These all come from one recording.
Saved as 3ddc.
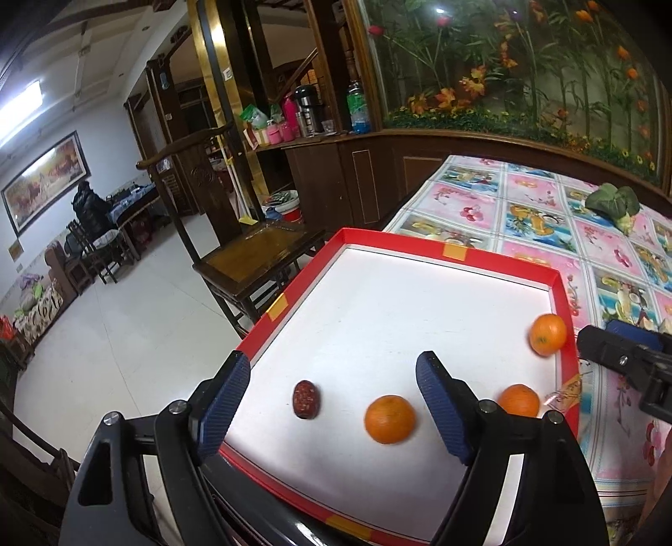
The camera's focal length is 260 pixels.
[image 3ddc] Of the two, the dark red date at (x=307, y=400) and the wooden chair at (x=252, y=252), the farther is the wooden chair.
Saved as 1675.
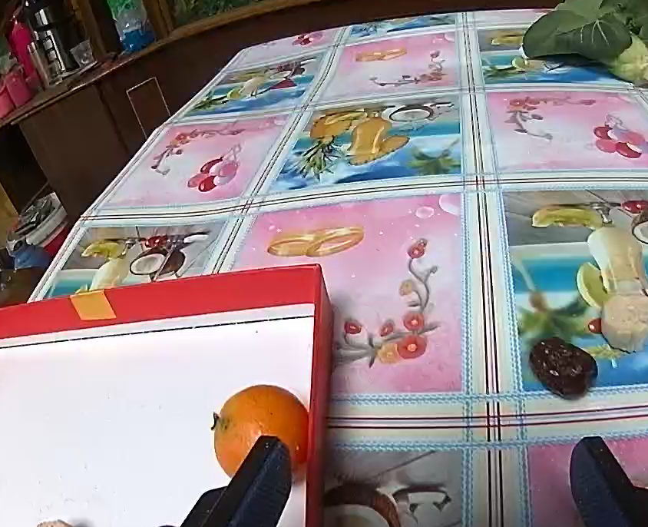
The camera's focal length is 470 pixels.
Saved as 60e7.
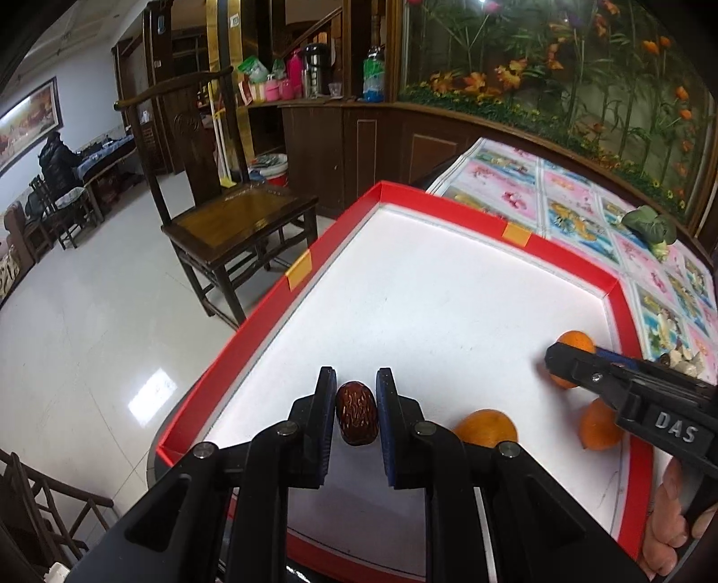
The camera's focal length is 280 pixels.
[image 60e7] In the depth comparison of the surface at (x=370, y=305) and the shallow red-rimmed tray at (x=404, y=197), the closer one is the surface at (x=370, y=305).
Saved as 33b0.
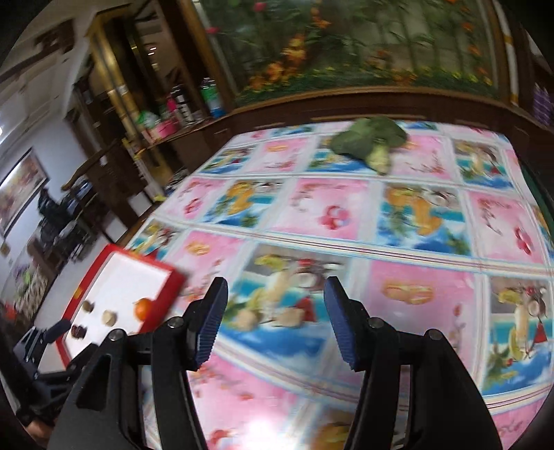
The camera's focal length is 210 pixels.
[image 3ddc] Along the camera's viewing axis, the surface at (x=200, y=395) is 0.077 m out.
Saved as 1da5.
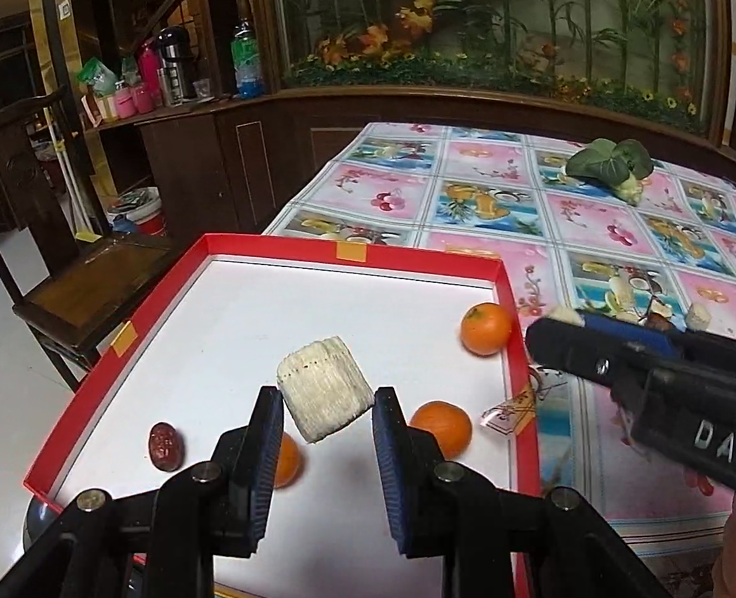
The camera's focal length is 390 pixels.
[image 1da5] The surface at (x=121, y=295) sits 0.773 m from the camera.
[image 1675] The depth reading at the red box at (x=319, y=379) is 0.156 m.
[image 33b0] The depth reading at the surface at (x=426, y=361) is 0.046 m.
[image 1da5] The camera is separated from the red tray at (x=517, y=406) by 0.196 m.
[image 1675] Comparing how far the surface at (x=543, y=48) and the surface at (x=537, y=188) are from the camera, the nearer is the surface at (x=537, y=188).
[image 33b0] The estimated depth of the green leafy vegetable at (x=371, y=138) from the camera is 0.292 m.
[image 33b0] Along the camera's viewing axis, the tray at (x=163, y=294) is 0.235 m out.
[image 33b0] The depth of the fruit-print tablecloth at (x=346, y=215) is 0.268 m.
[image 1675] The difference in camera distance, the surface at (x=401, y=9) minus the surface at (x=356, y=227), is 0.832 m.
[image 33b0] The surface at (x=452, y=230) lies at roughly 0.192 m from the camera.
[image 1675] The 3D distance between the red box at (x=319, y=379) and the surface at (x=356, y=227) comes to 0.116 m.
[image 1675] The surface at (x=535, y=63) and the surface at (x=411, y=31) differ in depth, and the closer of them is the surface at (x=535, y=63).
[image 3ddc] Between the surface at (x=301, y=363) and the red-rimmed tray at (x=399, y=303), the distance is 0.106 m.
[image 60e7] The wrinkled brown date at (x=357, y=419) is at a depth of 0.106 m.
